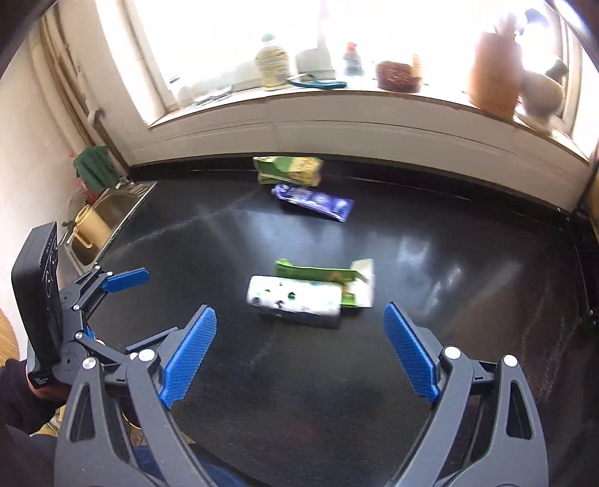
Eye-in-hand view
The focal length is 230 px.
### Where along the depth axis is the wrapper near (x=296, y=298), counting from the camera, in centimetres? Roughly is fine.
26 centimetres.

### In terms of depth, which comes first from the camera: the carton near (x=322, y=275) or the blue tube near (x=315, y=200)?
The carton, it seems.

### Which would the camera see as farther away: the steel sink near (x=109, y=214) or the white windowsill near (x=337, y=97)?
That's the steel sink.

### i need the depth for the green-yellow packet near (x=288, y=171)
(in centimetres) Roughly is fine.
Maybe 40 centimetres.

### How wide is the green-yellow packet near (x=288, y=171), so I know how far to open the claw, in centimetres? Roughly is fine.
I'd say 5 centimetres.

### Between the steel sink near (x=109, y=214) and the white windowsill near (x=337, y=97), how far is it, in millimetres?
Just about 929 millimetres.

